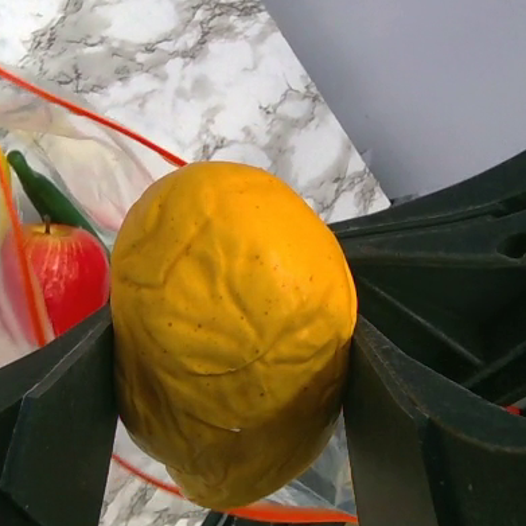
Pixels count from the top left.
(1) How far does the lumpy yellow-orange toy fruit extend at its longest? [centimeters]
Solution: 8.3
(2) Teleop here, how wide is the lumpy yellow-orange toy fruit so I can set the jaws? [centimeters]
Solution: 5.5
